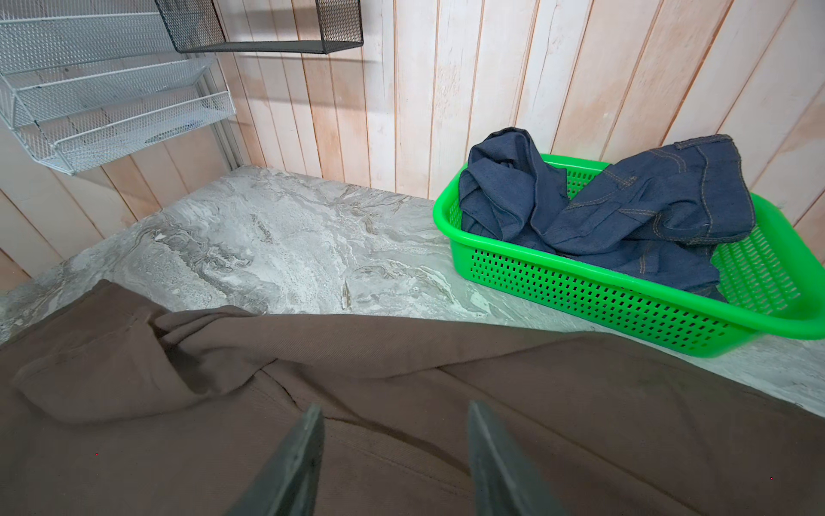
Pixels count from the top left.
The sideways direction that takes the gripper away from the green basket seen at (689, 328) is left.
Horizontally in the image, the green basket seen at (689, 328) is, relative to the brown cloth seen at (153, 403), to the right.
